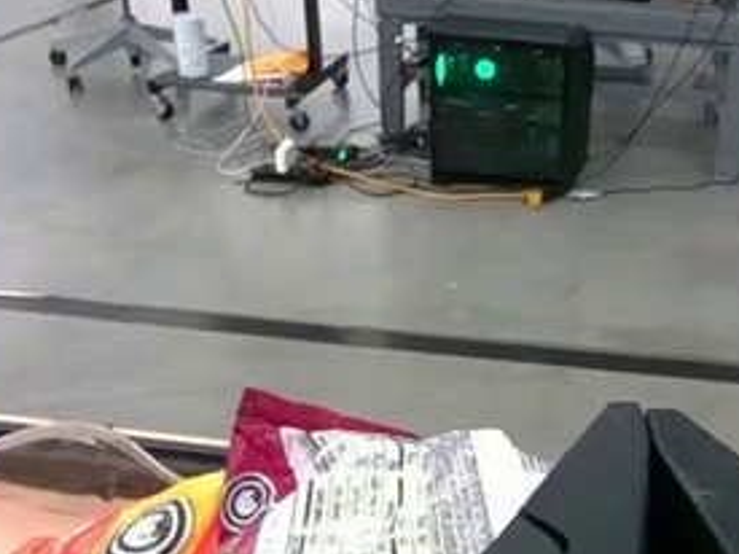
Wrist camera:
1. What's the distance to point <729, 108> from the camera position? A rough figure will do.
Approximately 285 cm
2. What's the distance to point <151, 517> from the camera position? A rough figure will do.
Approximately 24 cm
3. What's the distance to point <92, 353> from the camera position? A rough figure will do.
Approximately 216 cm
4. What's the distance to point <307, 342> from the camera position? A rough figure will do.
Approximately 214 cm
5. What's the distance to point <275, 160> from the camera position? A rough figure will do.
Approximately 303 cm
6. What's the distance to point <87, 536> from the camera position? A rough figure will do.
Approximately 26 cm
